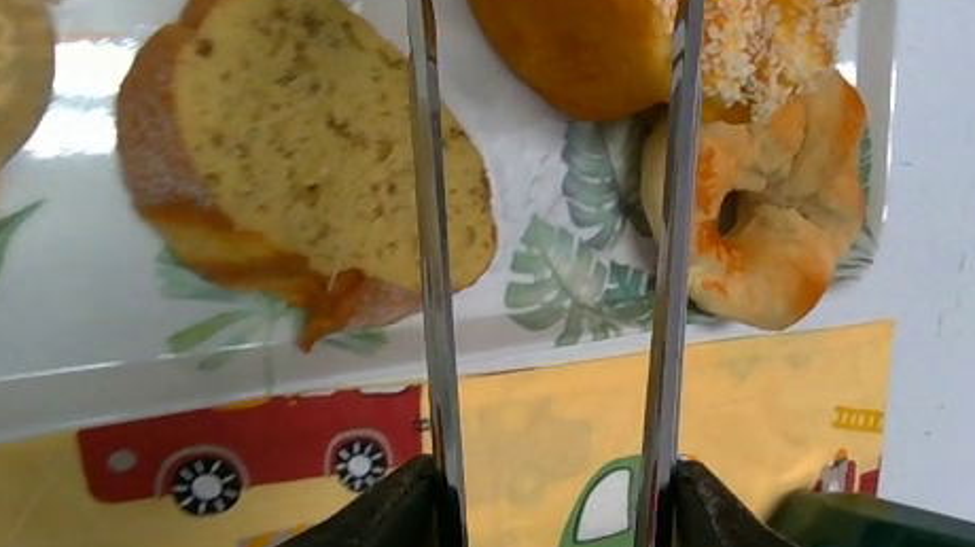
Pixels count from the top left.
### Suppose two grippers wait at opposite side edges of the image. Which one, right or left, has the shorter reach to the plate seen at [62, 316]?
Left

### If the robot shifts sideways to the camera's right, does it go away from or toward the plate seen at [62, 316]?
Away from

